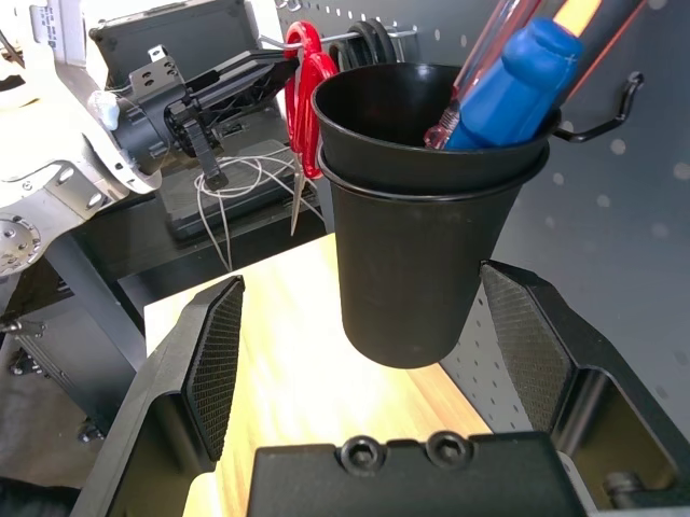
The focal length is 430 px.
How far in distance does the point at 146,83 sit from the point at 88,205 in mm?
87

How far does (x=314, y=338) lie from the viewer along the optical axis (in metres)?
0.467

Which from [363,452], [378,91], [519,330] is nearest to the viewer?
[363,452]

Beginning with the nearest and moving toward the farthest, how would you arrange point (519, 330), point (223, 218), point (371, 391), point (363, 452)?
point (363, 452)
point (519, 330)
point (371, 391)
point (223, 218)

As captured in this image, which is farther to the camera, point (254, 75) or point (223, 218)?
point (223, 218)

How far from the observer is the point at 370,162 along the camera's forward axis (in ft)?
0.410

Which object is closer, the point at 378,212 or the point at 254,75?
the point at 378,212

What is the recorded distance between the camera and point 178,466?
86 mm

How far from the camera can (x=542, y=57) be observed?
10.8cm

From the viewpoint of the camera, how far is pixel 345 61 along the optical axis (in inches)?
11.40

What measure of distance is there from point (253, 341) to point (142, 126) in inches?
11.10

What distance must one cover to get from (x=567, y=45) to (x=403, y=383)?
1.142ft

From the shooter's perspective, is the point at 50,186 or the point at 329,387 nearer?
the point at 50,186

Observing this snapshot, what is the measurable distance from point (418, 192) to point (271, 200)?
0.759 metres

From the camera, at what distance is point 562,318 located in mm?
91

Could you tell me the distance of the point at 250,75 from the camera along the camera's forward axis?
10.70 inches

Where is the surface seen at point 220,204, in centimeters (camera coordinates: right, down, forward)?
(-23.2, -10.6, 82.6)

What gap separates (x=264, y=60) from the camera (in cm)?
27.4

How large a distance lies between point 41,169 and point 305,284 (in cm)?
33.0

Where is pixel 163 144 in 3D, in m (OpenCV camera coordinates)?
(-0.110, -0.071, 0.263)

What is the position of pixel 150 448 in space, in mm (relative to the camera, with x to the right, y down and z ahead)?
(-34, 34, 75)

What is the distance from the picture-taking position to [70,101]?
0.228 m

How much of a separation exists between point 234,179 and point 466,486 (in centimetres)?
88.0
